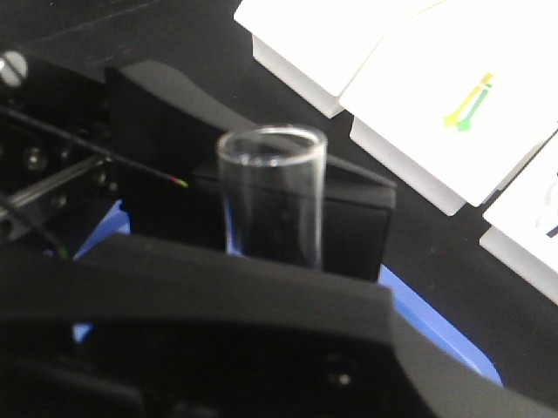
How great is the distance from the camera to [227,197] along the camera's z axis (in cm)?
10.2

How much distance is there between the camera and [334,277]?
69 millimetres

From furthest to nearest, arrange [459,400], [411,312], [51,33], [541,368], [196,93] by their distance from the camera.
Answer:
[51,33] → [541,368] → [411,312] → [196,93] → [459,400]

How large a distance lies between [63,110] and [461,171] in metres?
0.321

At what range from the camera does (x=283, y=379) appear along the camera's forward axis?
66 mm

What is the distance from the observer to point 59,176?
11.3cm

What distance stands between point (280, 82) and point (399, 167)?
6.61 inches

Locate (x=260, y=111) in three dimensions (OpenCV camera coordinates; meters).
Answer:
(-0.020, -0.094, 0.457)

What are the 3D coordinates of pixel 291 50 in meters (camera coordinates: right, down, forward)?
(0.012, -0.147, 0.426)

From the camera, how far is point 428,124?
38.3 cm

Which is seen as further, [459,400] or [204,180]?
[204,180]

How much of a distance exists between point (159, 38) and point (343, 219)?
1.581 feet

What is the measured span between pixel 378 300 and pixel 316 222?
35 millimetres

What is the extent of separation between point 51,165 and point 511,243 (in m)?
0.354

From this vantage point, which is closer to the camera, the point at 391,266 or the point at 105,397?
the point at 105,397

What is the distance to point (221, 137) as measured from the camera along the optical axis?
0.106 metres

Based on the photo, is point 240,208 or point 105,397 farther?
point 240,208

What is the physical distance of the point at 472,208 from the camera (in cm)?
41.5

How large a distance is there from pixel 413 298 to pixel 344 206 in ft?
0.818

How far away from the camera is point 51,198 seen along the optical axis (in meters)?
0.111

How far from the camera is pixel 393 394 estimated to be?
0.198 feet

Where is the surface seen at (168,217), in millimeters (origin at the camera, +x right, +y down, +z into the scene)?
(-32, 5, 125)

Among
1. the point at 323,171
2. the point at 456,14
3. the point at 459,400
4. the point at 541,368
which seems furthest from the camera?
the point at 456,14
